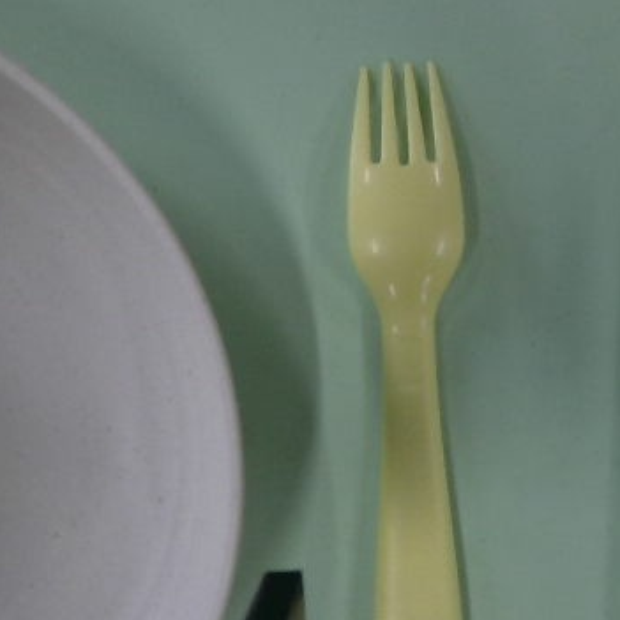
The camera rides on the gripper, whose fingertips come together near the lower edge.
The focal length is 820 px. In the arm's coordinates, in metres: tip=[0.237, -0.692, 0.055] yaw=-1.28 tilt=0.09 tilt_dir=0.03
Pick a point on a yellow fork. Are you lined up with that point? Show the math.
Yellow fork: pixel (405, 204)
Going straight down, the gripper lands at: (465, 541)
Offset right in the image ≈ -0.013 m
Offset up in the image ≈ 0.082 m
Image right, in the arm's axes = (cos(yaw), sin(yaw)) = (cos(-1.28), sin(-1.28)) = (0.287, -0.958)
Image up, in the arm's axes = (-sin(yaw), cos(yaw)) = (0.958, 0.287)
Move = offset right × image right + offset up × image up = -0.013 × (0.287, -0.958) + 0.082 × (0.958, 0.287) = (0.075, 0.036) m
Target = tip + move = (0.237, -0.692) + (0.075, 0.036) = (0.312, -0.656) m
Distance to move = √(0.075² + 0.036²) = 0.083 m
Lined up (within 0.02 m)? 0.083 ≥ 0.02, so no
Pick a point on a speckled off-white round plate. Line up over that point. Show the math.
Speckled off-white round plate: pixel (48, 463)
Going straight down, the gripper lands at: (465, 541)
Offset right in the image ≈ -0.101 m
Offset up in the image ≈ 0.023 m
Image right, in the arm's axes = (cos(yaw), sin(yaw)) = (cos(-1.28), sin(-1.28)) = (0.287, -0.958)
Image up, in the arm's axes = (-sin(yaw), cos(yaw)) = (0.958, 0.287)
Move = offset right × image right + offset up × image up = -0.101 × (0.287, -0.958) + 0.023 × (0.958, 0.287) = (-0.007, 0.103) m
Target = tip + move = (0.237, -0.692) + (-0.007, 0.103) = (0.230, -0.589) m
Distance to move = √((-0.007)² + 0.103²) = 0.103 m
Lined up before the move (within 0.02 m)? 0.103 ≥ 0.02, so no
